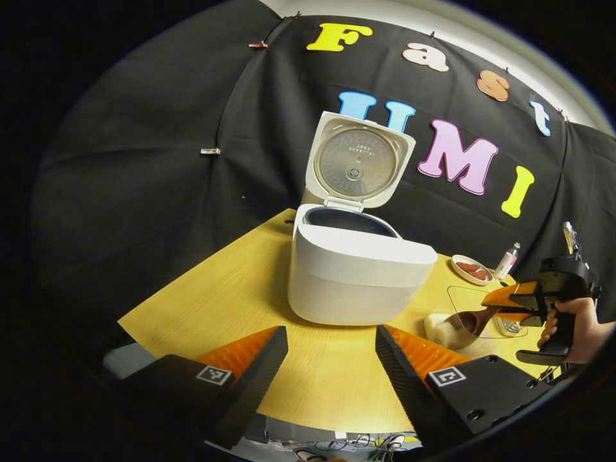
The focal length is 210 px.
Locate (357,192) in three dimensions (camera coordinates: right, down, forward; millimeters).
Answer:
(123, -111, 500)

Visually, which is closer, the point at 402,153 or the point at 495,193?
the point at 402,153

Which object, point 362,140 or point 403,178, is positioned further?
point 403,178

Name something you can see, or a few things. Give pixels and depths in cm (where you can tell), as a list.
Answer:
- wooden table [221,302]: 33.3 cm
- spoon [473,319]
- dark inner pot [344,221]: 50.1 cm
- rice [440,331]: 27.6 cm

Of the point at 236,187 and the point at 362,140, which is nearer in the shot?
the point at 362,140

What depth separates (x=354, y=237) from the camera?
27.6cm

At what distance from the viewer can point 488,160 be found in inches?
23.67

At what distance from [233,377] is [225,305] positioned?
0.958 ft

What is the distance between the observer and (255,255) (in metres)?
0.507

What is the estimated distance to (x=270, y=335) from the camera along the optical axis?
127mm

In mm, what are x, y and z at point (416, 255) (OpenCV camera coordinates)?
(155, 40, 265)

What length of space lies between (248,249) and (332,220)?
0.780 ft

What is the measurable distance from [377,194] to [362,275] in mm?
314

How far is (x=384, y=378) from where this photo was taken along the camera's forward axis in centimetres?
22.2

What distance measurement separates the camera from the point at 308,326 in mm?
323

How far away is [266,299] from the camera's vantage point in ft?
1.207

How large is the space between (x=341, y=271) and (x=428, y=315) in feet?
0.933

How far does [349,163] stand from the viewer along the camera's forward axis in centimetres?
46.0
